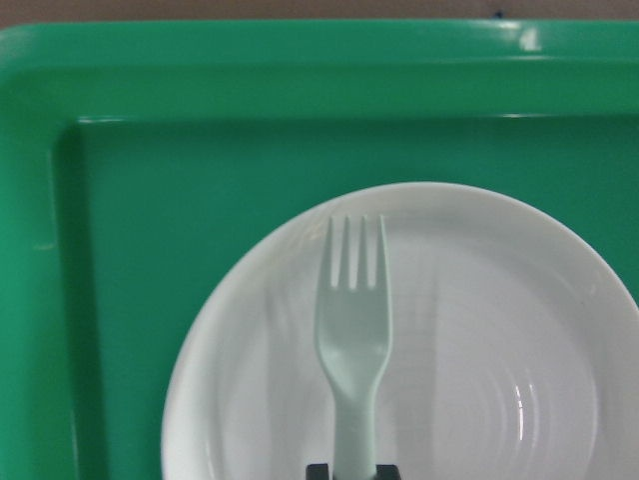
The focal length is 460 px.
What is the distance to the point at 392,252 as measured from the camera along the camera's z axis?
0.173 m

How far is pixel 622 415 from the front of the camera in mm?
174

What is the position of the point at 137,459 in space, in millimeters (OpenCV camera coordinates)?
(-68, 81, 173)

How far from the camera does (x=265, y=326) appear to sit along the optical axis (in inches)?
6.72

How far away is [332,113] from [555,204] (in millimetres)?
96

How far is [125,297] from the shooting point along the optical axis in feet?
0.563

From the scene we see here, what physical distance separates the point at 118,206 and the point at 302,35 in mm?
90

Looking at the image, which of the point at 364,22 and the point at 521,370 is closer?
the point at 364,22

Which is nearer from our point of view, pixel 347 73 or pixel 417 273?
pixel 347 73

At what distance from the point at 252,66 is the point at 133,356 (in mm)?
112

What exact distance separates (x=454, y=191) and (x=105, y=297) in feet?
0.432

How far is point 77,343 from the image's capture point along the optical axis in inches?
6.71

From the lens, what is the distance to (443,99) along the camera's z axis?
173 mm

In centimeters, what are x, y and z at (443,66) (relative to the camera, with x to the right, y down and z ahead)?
(4.1, -5.8, 15.3)

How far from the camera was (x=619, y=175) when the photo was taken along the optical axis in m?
0.187

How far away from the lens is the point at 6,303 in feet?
0.505

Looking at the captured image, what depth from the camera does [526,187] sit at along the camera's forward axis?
184mm

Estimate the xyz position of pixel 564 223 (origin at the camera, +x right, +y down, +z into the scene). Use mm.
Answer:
(98, -8, 185)

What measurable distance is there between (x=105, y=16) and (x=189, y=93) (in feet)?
0.167

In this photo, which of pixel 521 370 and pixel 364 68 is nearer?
pixel 364 68

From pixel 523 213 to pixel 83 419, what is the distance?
0.579 feet
